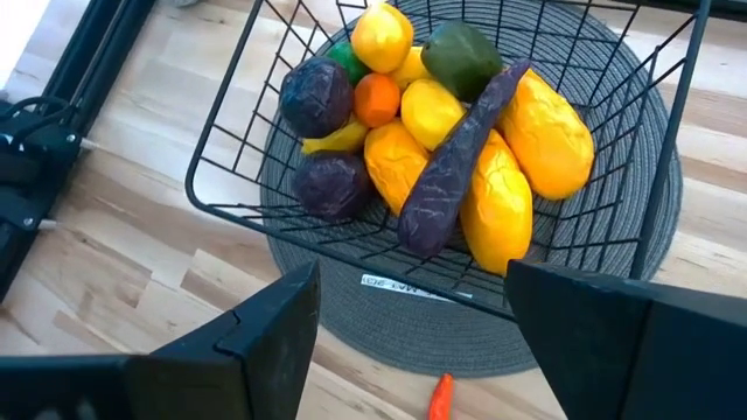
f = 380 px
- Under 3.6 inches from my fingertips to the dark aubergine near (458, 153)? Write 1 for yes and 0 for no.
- 0
